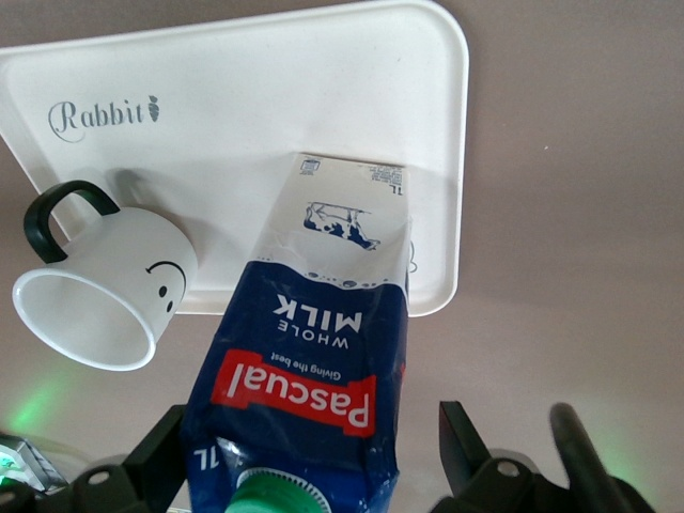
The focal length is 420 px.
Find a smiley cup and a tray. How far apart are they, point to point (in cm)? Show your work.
Smiley cup: pixel (118, 294), depth: about 25.2 cm
Tray: pixel (268, 96), depth: about 25.2 cm
Gap in the image plane: about 15.2 cm
Depth gap = 25.2 - 25.2 = 0.0 cm
Total distance = sqrt(gap in the image plane^2 + depth gap^2) = sqrt(15.2^2 + 0.0^2) = 15.2 cm
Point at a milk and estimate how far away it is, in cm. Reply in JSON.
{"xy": [321, 321], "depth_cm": 16.1}
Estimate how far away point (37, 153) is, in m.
0.297
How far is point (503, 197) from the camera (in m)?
0.274
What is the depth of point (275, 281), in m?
0.173
